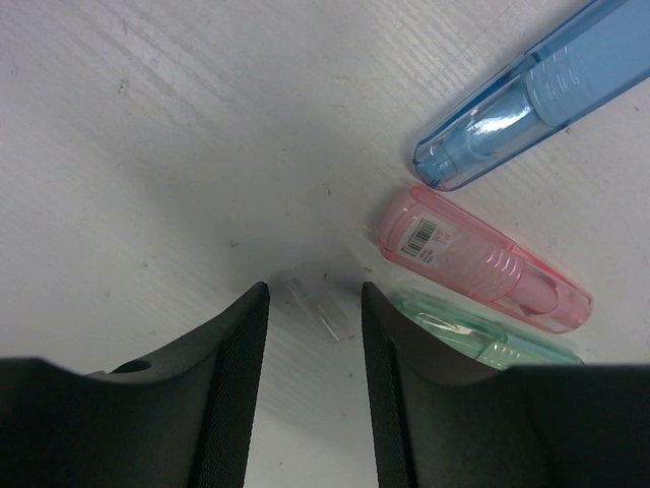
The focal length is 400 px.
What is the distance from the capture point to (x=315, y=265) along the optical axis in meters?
0.148

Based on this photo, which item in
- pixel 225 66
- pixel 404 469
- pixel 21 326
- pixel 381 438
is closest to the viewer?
pixel 404 469

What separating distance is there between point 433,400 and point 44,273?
15.9 cm

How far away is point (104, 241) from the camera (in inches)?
5.76

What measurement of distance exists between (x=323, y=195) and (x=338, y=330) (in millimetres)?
57

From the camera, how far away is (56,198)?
0.140m

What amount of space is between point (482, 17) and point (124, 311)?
164mm

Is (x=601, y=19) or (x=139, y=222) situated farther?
(x=139, y=222)

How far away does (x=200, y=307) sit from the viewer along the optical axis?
158 mm

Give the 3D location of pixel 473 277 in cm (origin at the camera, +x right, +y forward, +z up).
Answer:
(4.8, 13.4, -1.0)

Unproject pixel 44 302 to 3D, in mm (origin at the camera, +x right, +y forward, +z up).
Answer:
(-116, 158, -22)

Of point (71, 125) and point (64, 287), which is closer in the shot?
point (71, 125)

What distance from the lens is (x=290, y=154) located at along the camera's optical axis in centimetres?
13.1

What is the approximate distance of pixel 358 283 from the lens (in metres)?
0.151

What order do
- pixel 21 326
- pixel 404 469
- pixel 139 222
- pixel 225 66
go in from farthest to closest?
pixel 21 326
pixel 139 222
pixel 225 66
pixel 404 469

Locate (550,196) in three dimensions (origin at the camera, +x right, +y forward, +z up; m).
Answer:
(0.075, 0.135, 0.017)

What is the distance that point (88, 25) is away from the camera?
117 mm

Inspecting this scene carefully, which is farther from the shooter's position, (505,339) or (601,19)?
(505,339)

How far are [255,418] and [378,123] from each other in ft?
0.462

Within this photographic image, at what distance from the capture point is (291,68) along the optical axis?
0.120m

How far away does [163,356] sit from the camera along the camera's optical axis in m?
0.082

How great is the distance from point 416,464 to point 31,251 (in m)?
0.156

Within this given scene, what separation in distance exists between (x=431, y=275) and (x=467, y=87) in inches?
2.40
